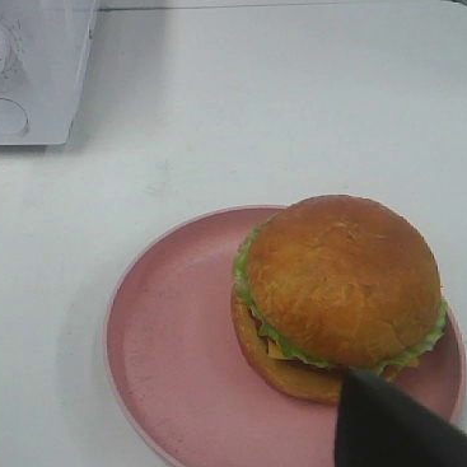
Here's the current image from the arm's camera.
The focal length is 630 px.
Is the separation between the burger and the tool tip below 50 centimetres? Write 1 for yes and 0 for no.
1

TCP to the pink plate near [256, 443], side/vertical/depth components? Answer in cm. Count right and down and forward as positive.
+6.9, +16.0, +20.6

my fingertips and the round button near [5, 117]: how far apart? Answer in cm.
43.1

